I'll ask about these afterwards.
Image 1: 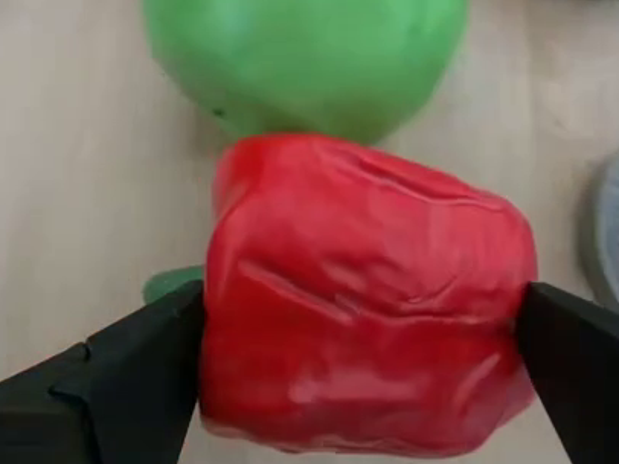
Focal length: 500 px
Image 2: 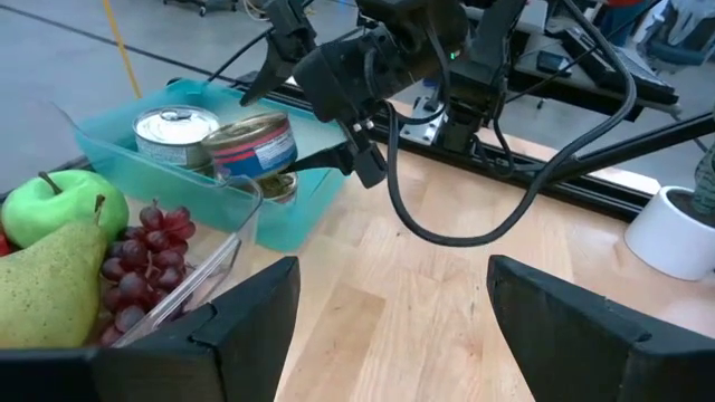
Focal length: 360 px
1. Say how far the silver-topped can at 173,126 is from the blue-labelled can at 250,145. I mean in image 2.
approx. 4.4 inches
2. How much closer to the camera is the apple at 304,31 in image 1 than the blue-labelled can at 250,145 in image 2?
8.8 inches
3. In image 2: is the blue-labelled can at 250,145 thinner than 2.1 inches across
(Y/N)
N
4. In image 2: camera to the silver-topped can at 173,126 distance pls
approx. 15.0 inches
